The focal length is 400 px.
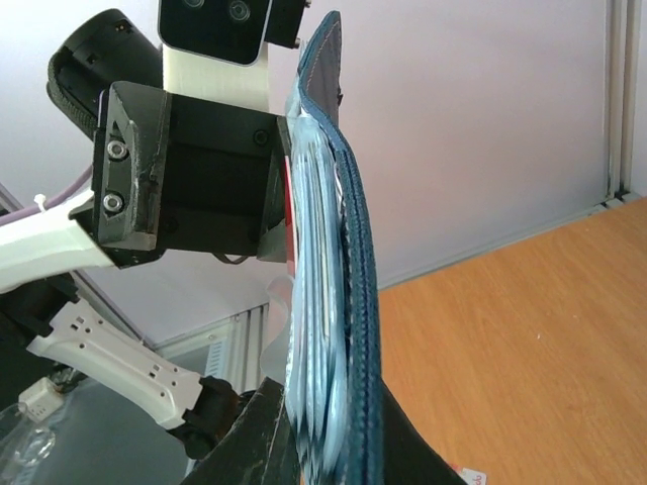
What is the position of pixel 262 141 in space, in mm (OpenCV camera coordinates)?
(-26, -44, 180)

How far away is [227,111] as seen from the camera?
17.2cm

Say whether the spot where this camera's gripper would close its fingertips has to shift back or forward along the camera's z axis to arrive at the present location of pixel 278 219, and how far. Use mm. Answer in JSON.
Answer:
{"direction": "forward", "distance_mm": 84}

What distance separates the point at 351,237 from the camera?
6.7cm

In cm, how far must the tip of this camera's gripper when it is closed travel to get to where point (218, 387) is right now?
48.8

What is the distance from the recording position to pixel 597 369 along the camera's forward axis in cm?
49.8

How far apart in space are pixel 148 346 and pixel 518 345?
733 millimetres

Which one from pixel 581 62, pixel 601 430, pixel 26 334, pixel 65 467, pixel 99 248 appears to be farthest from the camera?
pixel 65 467

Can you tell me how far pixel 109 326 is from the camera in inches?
18.70

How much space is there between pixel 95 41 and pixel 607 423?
0.60 metres

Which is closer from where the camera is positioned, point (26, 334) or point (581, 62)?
point (26, 334)

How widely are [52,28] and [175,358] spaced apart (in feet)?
2.02

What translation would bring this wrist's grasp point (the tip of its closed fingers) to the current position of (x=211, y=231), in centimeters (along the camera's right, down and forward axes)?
(-5.1, -3.7, 8.8)

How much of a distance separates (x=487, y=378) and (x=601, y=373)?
13.4cm

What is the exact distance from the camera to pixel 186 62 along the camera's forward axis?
0.17 meters

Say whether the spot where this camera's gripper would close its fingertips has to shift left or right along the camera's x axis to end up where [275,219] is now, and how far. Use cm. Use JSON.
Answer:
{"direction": "left", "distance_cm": 2.1}

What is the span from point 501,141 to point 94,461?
2.981 ft

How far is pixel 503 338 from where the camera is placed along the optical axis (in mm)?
582

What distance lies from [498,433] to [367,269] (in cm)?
52.6

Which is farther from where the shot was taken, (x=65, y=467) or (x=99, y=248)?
(x=65, y=467)

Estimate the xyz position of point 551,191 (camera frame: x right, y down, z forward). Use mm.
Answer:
(441, -92, 753)

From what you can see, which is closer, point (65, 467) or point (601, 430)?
point (601, 430)

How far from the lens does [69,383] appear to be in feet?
2.89

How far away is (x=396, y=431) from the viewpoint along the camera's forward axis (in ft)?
0.20

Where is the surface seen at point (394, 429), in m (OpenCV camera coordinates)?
(0.011, 0.029, 0.061)

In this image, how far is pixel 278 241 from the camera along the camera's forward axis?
0.571 feet

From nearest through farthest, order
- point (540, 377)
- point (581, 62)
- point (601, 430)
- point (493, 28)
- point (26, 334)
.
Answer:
point (26, 334) → point (601, 430) → point (540, 377) → point (493, 28) → point (581, 62)
